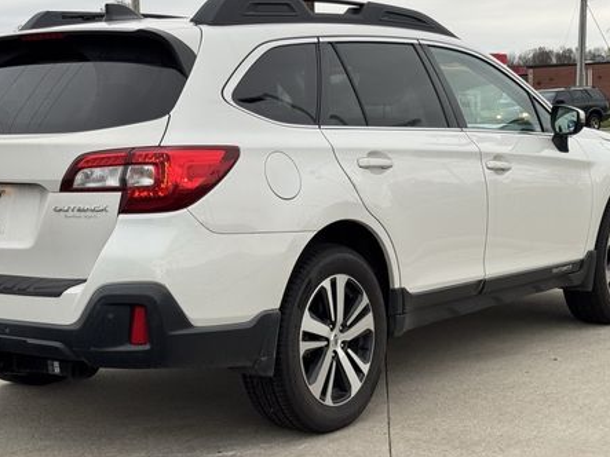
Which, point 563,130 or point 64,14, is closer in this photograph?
point 64,14

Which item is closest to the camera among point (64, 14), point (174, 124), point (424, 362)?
point (174, 124)

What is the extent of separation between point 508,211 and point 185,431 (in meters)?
2.11

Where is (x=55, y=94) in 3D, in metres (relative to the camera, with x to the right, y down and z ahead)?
(-1.01, -0.55, 3.81)

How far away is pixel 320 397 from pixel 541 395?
1.25 meters

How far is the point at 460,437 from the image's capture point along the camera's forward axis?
4121 millimetres

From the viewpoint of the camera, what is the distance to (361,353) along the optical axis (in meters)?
4.32

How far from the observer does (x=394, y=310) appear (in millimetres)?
4471

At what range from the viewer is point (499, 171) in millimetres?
5059

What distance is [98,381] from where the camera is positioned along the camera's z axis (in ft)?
16.9

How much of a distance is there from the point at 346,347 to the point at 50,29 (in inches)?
74.4

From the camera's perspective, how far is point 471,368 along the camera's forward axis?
5.25 metres

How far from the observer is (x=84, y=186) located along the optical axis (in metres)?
3.49

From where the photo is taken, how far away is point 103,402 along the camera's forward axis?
15.6 feet

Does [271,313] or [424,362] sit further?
[424,362]

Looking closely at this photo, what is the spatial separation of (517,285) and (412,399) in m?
1.02

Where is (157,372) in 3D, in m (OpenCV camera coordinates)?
(-0.82, 0.80, 5.28)

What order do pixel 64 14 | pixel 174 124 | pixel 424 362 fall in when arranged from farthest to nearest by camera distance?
pixel 424 362 > pixel 64 14 > pixel 174 124

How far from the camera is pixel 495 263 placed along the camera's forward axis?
5087mm

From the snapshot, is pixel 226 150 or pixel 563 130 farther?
pixel 563 130

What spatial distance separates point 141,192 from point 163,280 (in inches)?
13.1

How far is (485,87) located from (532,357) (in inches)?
61.0

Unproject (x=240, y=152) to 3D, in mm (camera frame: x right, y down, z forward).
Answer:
(-250, -295, 3649)
